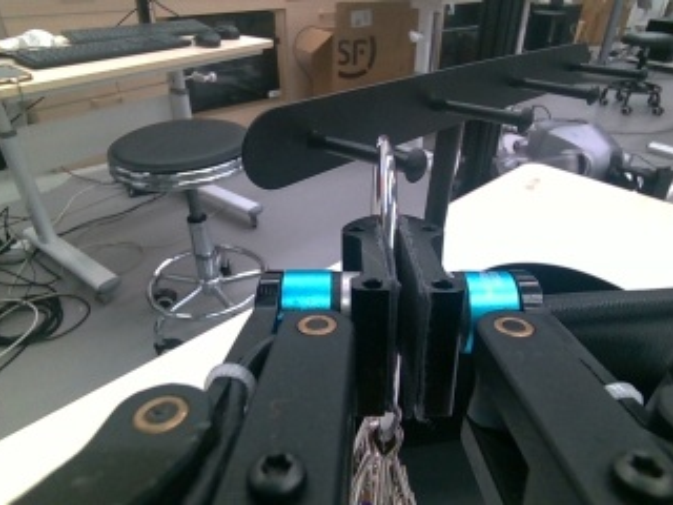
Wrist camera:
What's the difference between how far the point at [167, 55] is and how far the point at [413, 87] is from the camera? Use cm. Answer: 106 cm
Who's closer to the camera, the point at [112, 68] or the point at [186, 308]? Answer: The point at [112, 68]
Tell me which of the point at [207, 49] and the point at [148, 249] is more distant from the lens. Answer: The point at [148, 249]
